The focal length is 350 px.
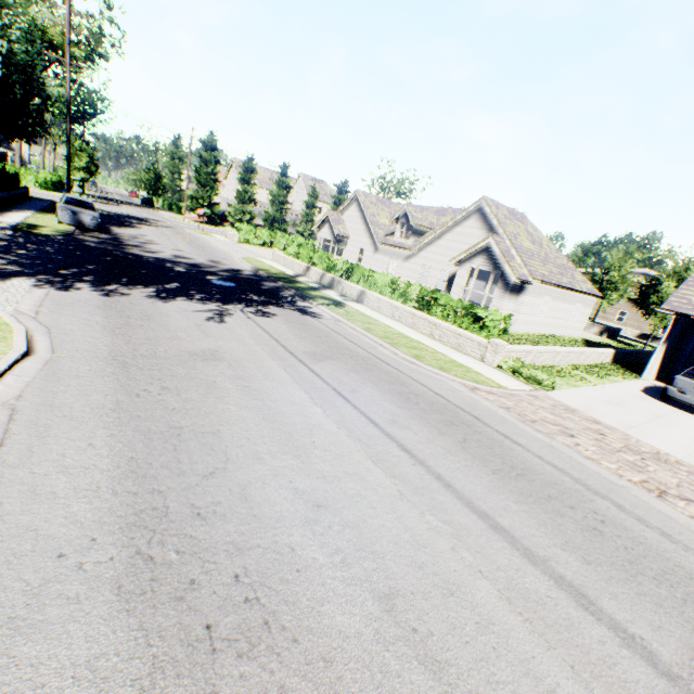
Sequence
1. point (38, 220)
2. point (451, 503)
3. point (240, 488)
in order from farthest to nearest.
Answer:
point (38, 220), point (451, 503), point (240, 488)

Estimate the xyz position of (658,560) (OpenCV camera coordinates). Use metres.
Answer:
(4.24, 2.90, 4.71)

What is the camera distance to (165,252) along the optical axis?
19500mm

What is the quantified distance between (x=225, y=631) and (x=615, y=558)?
4.85 m

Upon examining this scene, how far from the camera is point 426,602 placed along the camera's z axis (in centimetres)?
335

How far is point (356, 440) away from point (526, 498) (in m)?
2.75

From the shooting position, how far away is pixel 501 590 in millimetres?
3686

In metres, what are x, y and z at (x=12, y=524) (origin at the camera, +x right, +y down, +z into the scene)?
(-2.99, 1.59, 3.11)

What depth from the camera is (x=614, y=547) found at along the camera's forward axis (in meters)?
4.75

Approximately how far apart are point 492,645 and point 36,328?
8913 mm

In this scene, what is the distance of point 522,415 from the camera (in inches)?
337

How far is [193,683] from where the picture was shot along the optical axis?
238 centimetres

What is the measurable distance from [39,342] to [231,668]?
6.69 meters

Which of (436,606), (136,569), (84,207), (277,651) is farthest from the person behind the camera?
(84,207)

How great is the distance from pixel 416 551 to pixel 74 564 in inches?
129

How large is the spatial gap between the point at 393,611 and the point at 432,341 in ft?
37.0

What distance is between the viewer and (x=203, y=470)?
14.1ft

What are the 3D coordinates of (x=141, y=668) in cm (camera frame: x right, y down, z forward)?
(-141, 221, 239)

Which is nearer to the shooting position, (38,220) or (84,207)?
(38,220)

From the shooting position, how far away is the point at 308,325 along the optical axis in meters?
11.9

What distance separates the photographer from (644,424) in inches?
404

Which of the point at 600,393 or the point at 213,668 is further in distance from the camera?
the point at 600,393

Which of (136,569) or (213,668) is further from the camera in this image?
(136,569)
